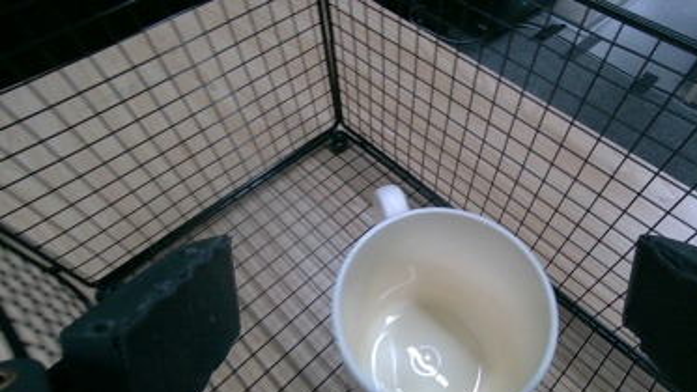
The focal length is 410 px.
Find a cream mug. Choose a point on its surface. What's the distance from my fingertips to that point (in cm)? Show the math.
Where the fingertips would meet: at (427, 247), depth ≈ 11.2 cm
Cream mug: at (447, 312), depth ≈ 23.5 cm
Ahead = object depth - fingertip depth = 23.5 - 11.2 = 12.3 cm
Right of the fingertips ≈ 2.1 cm
Down from the fingertips ≈ 4.5 cm
Total distance = sqrt(ahead^2 + right^2 + down^2) = sqrt(12.3^2 + 2.1^2 + 4.5^2) = 13.3 cm
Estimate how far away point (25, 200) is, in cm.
28.7
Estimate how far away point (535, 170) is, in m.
0.305
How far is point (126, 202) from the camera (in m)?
0.287
